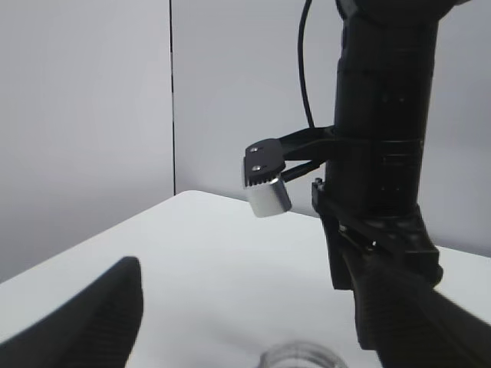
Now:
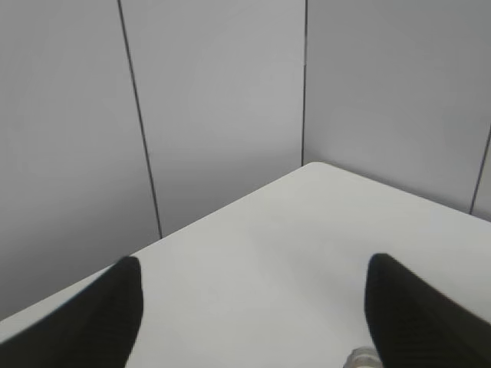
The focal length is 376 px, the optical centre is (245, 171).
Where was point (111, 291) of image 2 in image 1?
on the gripper
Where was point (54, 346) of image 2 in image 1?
on the gripper
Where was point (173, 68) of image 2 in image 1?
out of view
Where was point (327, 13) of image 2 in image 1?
[171, 17]
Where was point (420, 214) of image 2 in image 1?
[291, 222]
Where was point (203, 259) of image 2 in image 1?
[8, 313]
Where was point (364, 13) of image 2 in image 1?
[212, 15]
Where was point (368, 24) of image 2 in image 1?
[217, 27]
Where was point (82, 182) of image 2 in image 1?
out of view
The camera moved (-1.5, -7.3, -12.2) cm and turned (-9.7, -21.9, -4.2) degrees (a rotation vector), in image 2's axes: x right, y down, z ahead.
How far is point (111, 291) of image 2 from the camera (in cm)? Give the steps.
Match in image 1: it moves with the camera, so can't triangulate
Depth by eye ≈ 9.6 cm
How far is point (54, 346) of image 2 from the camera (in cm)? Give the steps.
Match in image 1: it moves with the camera, so can't triangulate
Depth by eye ≈ 7.3 cm
